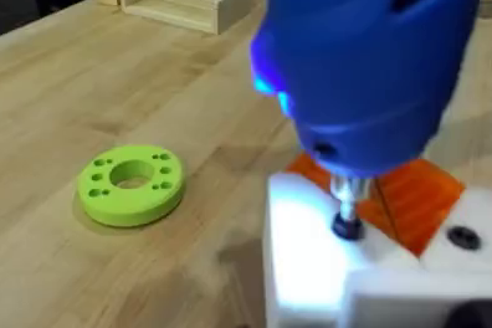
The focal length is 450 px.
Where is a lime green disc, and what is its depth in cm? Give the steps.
Position in the image: (131, 180)
Edge pixels: (77, 186), (183, 186)
Apparent size = 183 - 77 = 106 px
Physical size: about 8.7 cm
Distance = focal length * physical size / apparent size = 450 * 8.7 / 106 = 36.9 cm
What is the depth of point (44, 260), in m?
0.34
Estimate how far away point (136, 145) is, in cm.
42.2
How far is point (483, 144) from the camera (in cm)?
46.9
